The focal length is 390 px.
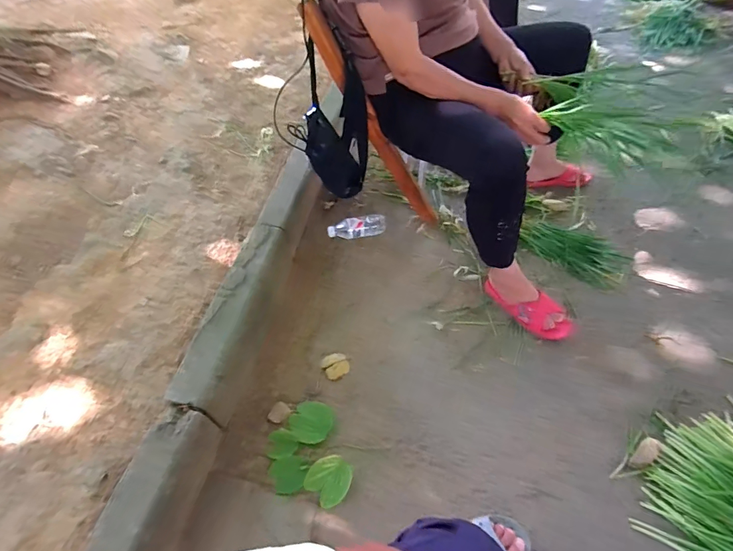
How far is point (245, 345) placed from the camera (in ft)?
3.107

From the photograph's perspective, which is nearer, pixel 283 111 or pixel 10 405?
pixel 10 405

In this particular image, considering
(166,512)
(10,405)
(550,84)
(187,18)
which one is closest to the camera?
(166,512)

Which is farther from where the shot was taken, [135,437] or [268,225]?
[268,225]

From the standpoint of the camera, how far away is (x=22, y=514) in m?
0.675

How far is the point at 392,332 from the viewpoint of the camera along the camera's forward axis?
101.0cm

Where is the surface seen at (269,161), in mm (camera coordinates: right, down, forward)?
(-317, -369, 1290)

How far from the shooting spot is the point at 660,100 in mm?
1676

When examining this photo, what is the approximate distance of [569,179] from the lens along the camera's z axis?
128.4cm

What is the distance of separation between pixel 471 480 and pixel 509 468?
0.268 feet

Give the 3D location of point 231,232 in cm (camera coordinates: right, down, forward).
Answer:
(-37.1, -11.8, 108.2)

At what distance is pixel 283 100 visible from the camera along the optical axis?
1527 millimetres

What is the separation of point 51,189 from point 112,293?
0.477m

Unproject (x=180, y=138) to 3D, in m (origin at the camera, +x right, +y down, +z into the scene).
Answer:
(-0.631, -0.463, 1.341)

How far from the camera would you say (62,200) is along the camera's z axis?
113.5 centimetres

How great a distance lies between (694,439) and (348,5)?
1142mm

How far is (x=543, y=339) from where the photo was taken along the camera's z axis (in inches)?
39.30

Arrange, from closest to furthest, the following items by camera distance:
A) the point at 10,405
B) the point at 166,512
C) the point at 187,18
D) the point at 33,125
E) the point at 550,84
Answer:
the point at 166,512
the point at 10,405
the point at 550,84
the point at 33,125
the point at 187,18

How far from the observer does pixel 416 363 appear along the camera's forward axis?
0.955m

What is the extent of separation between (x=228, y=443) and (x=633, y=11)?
279.8cm

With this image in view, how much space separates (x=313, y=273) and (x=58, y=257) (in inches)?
25.57

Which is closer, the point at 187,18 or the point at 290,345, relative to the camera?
the point at 290,345

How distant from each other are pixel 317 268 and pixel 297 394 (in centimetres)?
37.7
